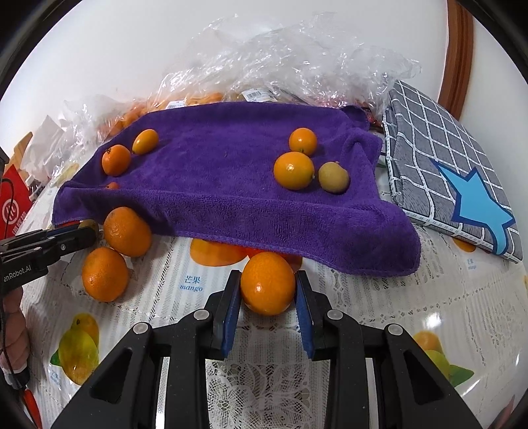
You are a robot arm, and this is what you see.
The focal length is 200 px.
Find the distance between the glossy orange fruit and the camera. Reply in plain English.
10.0 centimeters, roughly.

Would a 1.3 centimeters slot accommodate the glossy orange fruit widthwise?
No.

